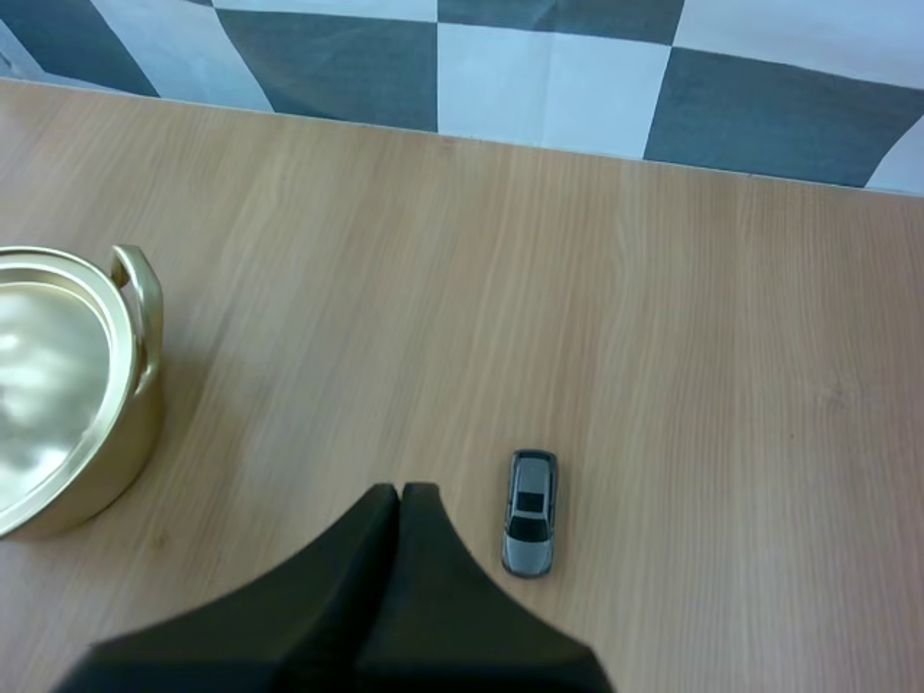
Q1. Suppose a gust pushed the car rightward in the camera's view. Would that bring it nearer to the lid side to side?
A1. No

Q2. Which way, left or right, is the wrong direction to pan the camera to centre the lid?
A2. Right

